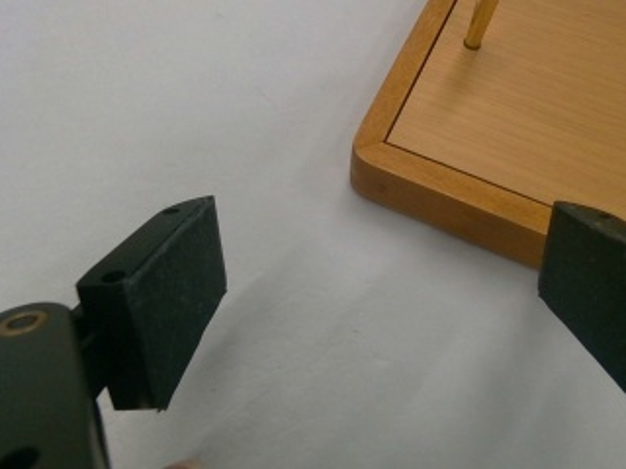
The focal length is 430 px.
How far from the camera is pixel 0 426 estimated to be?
0.169ft

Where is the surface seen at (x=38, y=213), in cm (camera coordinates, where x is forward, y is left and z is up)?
(13.6, 8.2, 0.6)

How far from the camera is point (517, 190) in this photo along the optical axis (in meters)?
0.12

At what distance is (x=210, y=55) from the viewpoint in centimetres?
16.4

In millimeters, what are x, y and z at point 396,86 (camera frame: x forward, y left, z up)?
(136, -27, 48)

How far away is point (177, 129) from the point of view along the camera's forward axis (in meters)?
0.15

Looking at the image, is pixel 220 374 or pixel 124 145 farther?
pixel 124 145

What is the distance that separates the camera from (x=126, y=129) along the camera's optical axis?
14.9 cm

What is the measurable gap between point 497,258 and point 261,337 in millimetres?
73

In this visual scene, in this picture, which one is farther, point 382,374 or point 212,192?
point 212,192

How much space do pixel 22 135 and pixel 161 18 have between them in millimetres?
68

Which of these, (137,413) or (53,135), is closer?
(137,413)

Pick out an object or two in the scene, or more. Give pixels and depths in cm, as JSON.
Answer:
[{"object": "thin brass pin", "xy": [476, 24], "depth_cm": 13.8}]

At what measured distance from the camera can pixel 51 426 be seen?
1.99 inches

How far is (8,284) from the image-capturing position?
4.97 inches

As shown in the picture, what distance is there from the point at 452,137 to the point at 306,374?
8.2 cm

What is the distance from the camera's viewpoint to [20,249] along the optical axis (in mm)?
131

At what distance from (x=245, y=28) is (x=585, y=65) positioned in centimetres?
12.8
